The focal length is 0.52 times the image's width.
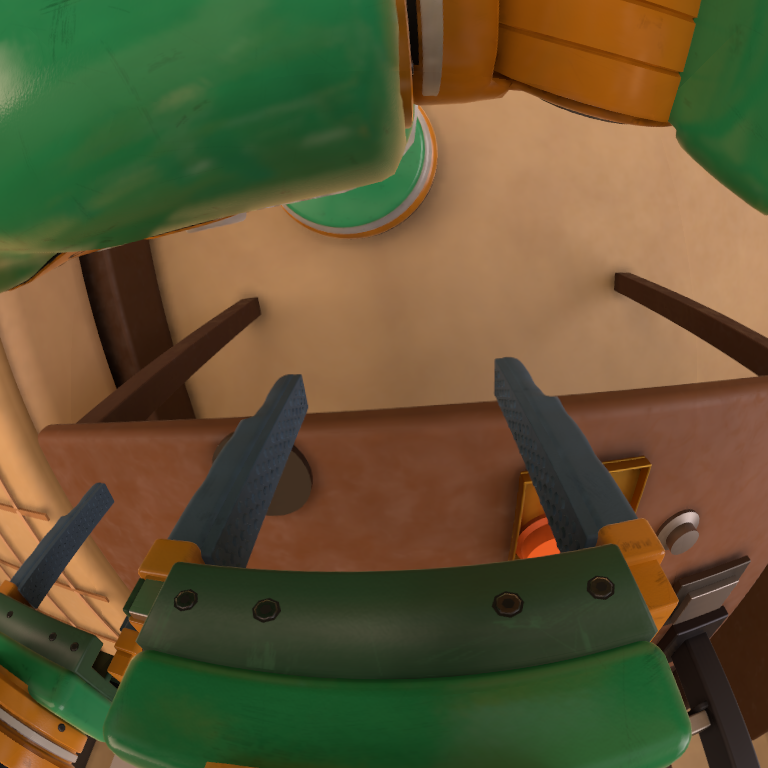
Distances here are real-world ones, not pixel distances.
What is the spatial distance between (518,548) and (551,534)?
4.9cm

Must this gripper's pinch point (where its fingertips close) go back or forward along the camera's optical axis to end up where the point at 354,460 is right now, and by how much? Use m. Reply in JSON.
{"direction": "forward", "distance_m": 0.198}

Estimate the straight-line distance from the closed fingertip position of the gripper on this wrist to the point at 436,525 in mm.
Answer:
279

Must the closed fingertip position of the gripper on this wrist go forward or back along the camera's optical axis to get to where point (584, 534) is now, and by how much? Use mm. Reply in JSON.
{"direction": "back", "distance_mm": 95}

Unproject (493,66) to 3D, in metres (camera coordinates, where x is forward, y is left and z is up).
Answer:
(0.074, -0.027, 0.079)

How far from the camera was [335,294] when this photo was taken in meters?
1.085

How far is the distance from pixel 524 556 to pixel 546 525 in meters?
0.040

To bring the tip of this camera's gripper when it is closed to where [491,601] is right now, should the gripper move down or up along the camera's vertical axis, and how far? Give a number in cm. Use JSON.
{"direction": "down", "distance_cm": 3.2}

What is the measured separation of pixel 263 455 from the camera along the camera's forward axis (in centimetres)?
11.7

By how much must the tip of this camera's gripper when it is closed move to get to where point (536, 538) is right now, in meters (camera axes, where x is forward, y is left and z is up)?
(0.196, -0.148, -0.157)

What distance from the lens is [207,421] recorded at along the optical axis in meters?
0.384

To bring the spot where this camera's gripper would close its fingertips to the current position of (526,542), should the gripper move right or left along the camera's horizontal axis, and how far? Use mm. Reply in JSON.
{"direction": "right", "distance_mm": 142}

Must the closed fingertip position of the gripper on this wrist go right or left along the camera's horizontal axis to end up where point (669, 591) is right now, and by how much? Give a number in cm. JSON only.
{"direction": "right", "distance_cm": 4.7}

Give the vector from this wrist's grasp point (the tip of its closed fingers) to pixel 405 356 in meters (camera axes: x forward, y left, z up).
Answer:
(0.987, -0.056, 0.080)

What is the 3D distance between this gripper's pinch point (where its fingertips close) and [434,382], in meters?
1.028

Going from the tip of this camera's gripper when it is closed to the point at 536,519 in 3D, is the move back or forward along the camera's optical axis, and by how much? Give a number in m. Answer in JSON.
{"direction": "forward", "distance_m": 0.208}

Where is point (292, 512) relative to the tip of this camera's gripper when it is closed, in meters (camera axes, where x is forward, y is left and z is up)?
(0.221, 0.101, -0.133)

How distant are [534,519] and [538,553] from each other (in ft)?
0.120

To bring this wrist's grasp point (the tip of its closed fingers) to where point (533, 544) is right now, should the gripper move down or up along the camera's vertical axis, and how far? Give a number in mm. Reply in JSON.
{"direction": "down", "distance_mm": 163}

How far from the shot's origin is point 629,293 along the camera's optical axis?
3.057 ft
